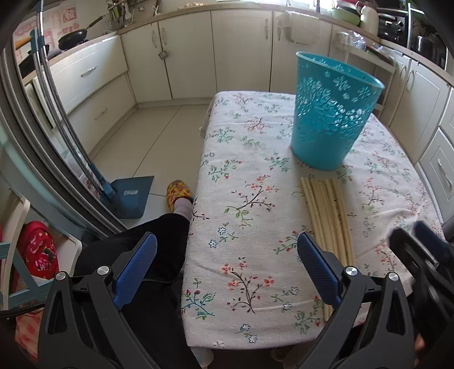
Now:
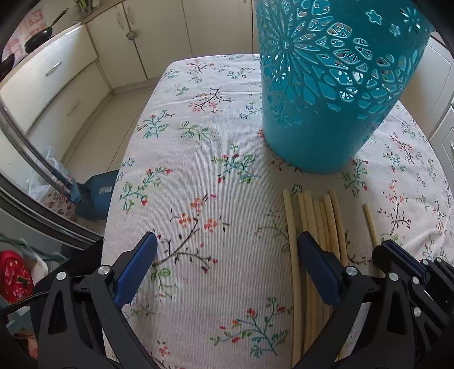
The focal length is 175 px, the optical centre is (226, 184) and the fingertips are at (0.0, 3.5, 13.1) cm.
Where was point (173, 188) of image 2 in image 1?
[245, 171]
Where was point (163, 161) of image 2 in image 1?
[235, 156]
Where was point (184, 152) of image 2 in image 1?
[248, 153]
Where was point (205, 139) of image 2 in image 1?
[259, 148]
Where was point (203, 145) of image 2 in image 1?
[258, 151]
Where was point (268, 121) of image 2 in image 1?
[296, 140]
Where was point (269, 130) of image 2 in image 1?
[295, 145]
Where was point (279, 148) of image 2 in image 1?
[301, 155]
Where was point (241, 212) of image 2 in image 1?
[284, 184]
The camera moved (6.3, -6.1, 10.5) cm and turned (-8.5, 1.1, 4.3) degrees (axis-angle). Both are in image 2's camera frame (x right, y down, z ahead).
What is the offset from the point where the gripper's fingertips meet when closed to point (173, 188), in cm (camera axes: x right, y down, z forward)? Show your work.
Same point in image 1: (245, 171)
Lens distortion: small
Without the rotation = (245, 171) rotated by (8.5, -1.1, -4.3) degrees = (240, 143)
Disparity in x = 240 − 173 = 67 px
Pixels from centre = 240 − 226 = 14 px
Depth = (focal length × move right − pixels from centre × move ahead) ÷ disparity = (175 × 6.3 − 14 × 10.5) ÷ 67 = (1102.5 − 147) ÷ 67 = 955.5 ÷ 67 = 14.3 cm
Right of the camera = (x − centre x) × depth ÷ focal length = (173 − 226) × 14.3 ÷ 175 = -4.3 cm
Down from the camera = (y − centre y) × depth ÷ focal length = (188 − 184) × 14.3 ÷ 175 = 0.3 cm
From the fingertips = (right, down, depth) − fingertips = (-4.3, 0.3, 14.3) − (0.0, 3.5, 13.1) = (-4.3, -3.2, 1.2) cm
If I closed now, would that point be between the fingertips? no
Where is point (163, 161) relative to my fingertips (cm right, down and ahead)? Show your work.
Same point in image 1: (235, 156)
Lens distortion: small
Without the rotation = (235, 156) rotated by (8.5, -1.1, -4.3) degrees = (229, 128)
Disparity in x = 229 − 163 = 66 px
Pixels from centre = 229 − 226 = 3 px
Depth = (focal length × move right − pixels from centre × move ahead) ÷ disparity = (175 × 6.3 − 3 × 10.5) ÷ 66 = (1102.5 − 31.5) ÷ 66 = 1071 ÷ 66 = 16.2 cm
Right of the camera ≈ -6.1 cm
Down from the camera ≈ -2.3 cm
From the fingertips = (right, down, depth) − fingertips = (-6.1, -2.3, 16.2) − (0.0, 3.5, 13.1) = (-6.1, -5.8, 3.1) cm
If I closed now, would that point be between the fingertips? no
